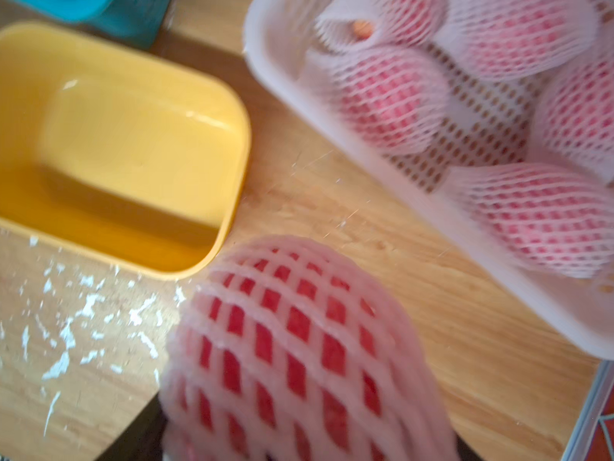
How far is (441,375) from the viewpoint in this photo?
0.30 meters

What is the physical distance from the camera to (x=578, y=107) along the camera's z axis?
227 millimetres

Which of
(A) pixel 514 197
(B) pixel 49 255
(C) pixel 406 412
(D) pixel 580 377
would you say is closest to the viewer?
(C) pixel 406 412

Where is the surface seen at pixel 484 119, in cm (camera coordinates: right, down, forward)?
(18.4, -10.8, 28.0)

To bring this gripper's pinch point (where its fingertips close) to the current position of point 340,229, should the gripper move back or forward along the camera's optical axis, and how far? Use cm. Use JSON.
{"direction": "forward", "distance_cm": 18.9}

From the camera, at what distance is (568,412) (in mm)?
305

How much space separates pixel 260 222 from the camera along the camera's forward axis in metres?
0.28

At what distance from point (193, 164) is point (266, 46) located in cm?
14.4

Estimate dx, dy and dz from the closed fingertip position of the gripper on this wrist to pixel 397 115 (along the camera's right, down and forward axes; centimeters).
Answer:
(7.7, -13.3, 11.1)

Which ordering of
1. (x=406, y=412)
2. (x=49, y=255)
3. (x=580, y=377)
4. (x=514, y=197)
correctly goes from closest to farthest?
(x=406, y=412) → (x=514, y=197) → (x=49, y=255) → (x=580, y=377)

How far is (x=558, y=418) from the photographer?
30.5cm

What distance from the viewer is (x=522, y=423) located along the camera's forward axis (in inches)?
11.91

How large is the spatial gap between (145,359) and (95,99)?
27.1cm

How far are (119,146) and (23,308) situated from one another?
20.2 centimetres

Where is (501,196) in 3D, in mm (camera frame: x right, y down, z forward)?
(158, -26, 222)

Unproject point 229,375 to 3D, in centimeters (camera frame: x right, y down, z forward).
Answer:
(-1.9, 3.2, 6.2)

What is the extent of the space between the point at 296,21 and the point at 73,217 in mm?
288

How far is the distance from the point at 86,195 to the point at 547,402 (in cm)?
54.6

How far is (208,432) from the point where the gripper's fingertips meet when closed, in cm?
4.4

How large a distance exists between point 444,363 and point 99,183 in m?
0.42

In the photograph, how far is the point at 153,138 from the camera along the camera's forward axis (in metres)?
0.27

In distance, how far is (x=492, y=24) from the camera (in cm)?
21.5

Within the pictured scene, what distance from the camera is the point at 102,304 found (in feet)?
0.90

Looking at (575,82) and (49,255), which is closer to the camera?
(575,82)

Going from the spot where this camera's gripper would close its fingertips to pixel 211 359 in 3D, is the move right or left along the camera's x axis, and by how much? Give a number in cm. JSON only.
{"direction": "left", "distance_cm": 1.7}

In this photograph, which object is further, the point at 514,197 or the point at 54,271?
the point at 54,271

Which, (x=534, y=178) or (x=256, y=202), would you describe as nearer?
(x=534, y=178)
